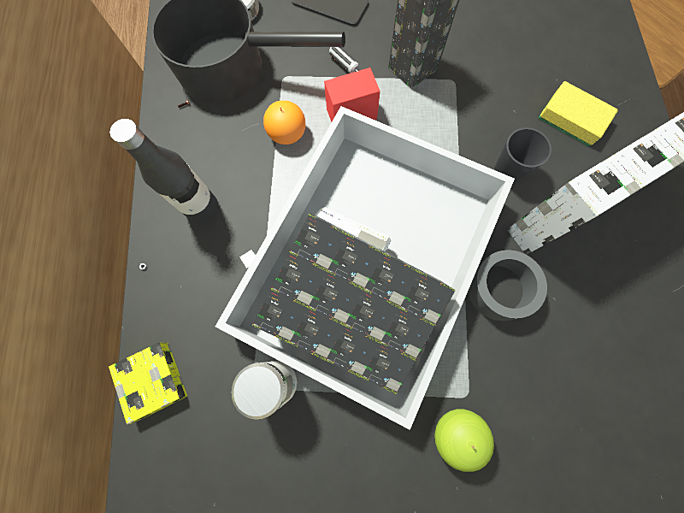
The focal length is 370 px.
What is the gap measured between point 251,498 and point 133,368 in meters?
0.258

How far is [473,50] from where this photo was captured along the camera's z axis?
717 millimetres

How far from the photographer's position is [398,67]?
0.683 metres

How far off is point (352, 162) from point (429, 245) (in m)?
0.202

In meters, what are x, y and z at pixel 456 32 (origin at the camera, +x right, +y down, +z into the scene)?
(0.228, -0.448, 0.729)

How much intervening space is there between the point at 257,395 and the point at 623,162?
21.10 inches

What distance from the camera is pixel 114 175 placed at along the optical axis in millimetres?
875

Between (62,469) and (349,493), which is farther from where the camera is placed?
(62,469)

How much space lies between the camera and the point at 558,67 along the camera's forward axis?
2.307 feet

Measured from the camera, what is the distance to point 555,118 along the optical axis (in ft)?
2.140

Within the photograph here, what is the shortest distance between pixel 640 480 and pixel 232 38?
101.7 cm

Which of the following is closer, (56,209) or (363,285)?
(363,285)

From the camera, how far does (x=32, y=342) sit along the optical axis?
61.5 cm

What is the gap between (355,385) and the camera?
562mm

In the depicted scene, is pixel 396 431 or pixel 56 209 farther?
pixel 56 209

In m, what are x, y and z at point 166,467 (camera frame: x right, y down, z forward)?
(-0.260, 0.312, 0.542)

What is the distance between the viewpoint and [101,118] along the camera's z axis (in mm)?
838
